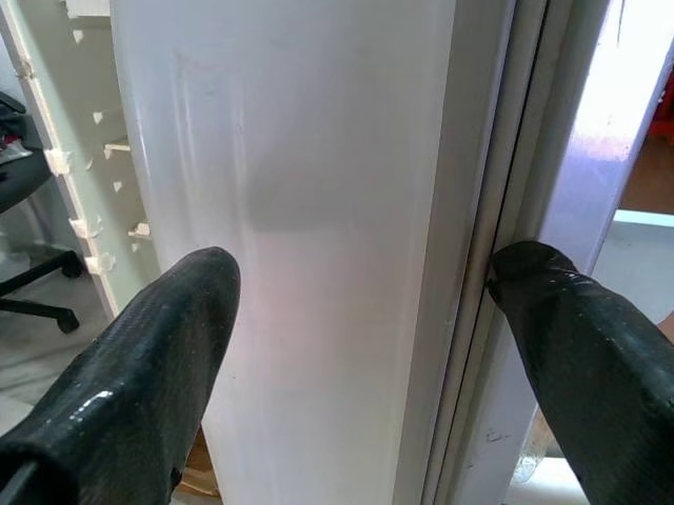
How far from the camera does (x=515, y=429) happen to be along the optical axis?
0.402 ft

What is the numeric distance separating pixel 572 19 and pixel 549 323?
2.23 inches

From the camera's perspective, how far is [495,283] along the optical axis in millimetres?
113

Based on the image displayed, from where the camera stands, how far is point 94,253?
0.738 metres

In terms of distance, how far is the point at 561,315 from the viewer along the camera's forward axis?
78mm

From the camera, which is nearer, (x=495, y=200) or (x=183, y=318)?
(x=183, y=318)

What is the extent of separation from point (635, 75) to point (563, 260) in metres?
0.041

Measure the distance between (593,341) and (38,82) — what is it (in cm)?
74.9

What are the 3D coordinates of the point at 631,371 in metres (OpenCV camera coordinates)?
(0.042, 0.018, 0.061)

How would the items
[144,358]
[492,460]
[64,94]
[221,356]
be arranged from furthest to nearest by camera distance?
[64,94] > [492,460] > [221,356] > [144,358]

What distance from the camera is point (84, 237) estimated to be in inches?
28.22

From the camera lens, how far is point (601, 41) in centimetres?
7.7

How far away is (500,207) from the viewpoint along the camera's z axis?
0.098m

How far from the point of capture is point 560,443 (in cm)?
7.0

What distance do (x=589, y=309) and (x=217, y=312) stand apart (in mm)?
68

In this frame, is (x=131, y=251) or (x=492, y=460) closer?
(x=492, y=460)

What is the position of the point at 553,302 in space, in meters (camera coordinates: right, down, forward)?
(0.045, 0.011, 0.089)

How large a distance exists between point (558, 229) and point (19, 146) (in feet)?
3.944

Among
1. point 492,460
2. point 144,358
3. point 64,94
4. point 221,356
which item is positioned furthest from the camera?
point 64,94

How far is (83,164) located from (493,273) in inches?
29.83

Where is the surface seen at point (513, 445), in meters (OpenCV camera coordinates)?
(0.053, 0.059, 0.128)

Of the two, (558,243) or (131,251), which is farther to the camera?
(131,251)

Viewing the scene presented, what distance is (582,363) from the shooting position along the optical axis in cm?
7.1
